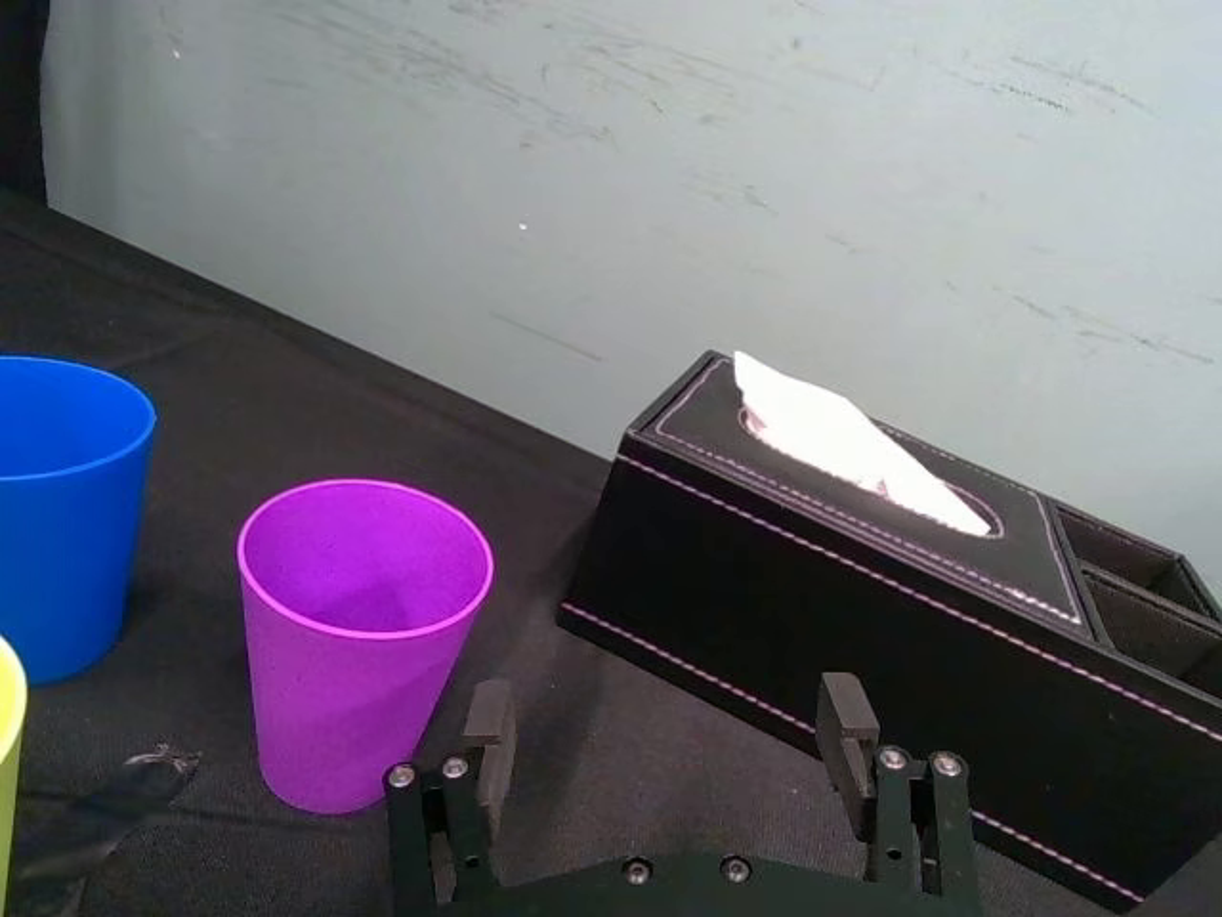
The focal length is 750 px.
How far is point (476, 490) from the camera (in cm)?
38.1
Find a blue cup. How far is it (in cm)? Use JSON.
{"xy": [79, 425], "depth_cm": 23.1}
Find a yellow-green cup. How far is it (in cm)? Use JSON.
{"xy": [10, 667], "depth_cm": 13.8}
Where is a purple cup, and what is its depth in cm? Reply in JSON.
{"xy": [367, 574], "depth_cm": 23.3}
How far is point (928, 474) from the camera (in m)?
0.296
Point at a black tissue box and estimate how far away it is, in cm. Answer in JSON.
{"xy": [1045, 648], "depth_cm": 24.6}
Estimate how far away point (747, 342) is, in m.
0.653
